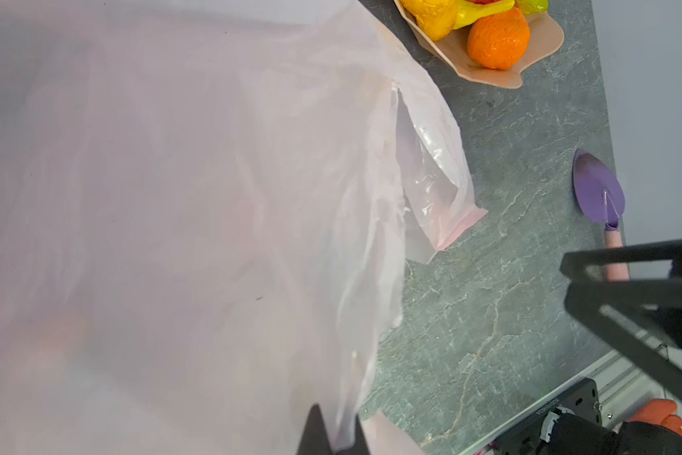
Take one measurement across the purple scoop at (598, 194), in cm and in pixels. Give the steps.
True size: about 12.2 cm
Opposite edges: (577, 149), (615, 228)
Apparent size = sqrt((615 - 577)^2 + (228 - 149)^2) = 88 px
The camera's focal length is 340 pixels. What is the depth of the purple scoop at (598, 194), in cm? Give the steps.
Distance = focal length * true size / apparent size = 340 * 12.2 / 88 = 47.1 cm
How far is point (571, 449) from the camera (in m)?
0.380
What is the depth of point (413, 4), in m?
0.308
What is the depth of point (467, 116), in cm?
41.1
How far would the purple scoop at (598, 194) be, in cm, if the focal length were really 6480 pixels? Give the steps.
Distance = focal length * true size / apparent size = 6480 * 12.2 / 88 = 898.4 cm
